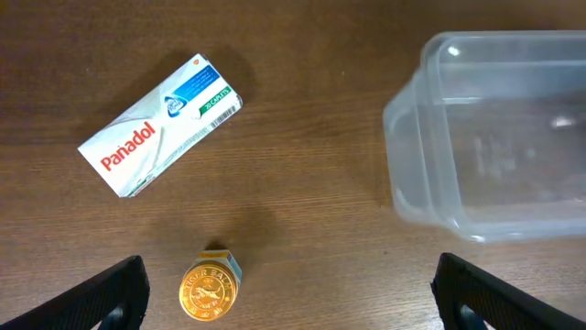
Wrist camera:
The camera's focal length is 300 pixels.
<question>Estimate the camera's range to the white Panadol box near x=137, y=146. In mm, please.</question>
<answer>Maybe 227mm.</answer>
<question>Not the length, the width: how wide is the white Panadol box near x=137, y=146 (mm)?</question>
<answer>51mm</answer>
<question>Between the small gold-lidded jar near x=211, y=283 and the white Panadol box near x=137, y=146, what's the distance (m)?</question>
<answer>It comes to 0.117m.</answer>
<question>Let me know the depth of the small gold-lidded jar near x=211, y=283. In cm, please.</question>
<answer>Its depth is about 20.4cm.</answer>
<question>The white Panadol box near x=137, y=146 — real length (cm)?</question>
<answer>It's 11.9cm long.</answer>
